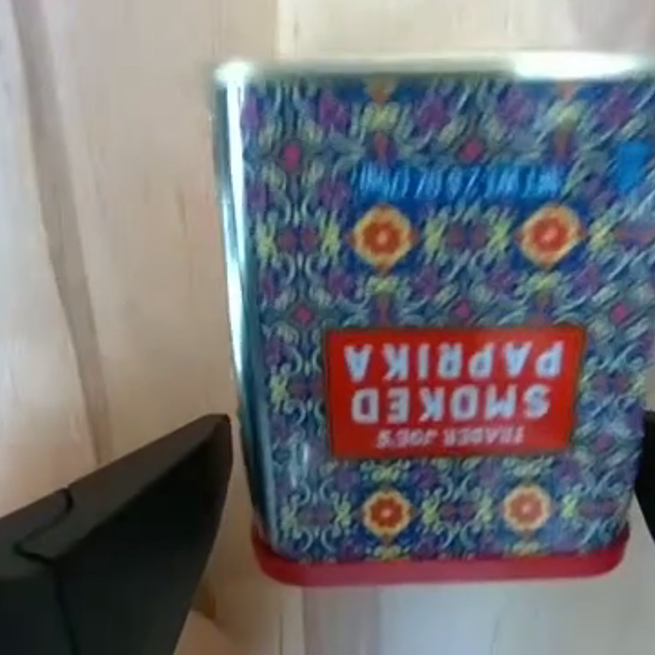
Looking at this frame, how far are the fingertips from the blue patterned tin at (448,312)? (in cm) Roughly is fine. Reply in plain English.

Something like 4 centimeters.

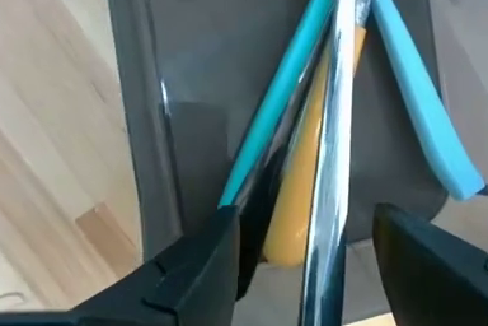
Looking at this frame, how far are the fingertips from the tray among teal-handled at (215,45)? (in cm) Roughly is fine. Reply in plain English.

Something like 9 centimeters.

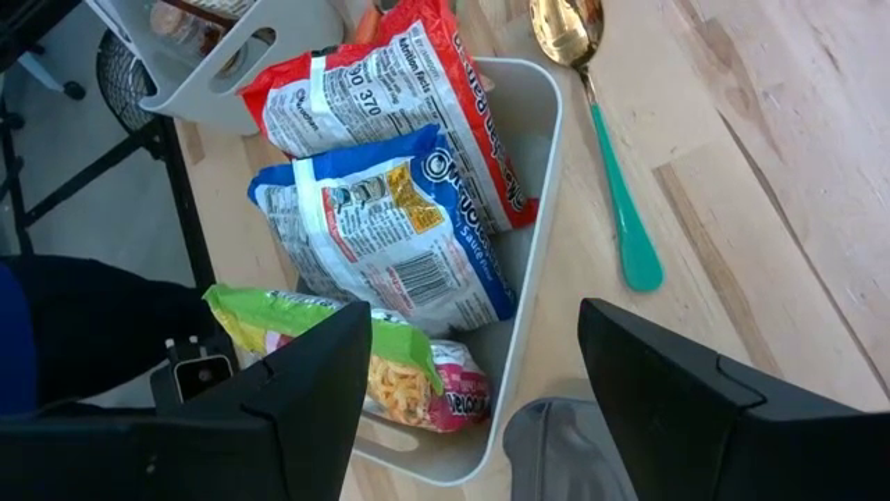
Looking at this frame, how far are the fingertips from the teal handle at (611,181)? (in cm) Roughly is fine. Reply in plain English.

Something like 18 centimeters.

